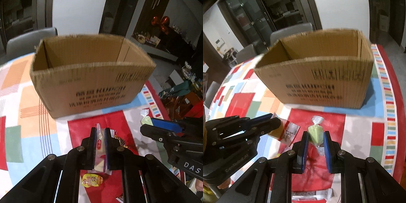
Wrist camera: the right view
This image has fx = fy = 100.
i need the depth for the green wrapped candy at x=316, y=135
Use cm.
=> About 11.2 cm.
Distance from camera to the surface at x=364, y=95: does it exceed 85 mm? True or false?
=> True.
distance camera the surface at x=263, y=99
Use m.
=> About 0.364 m.
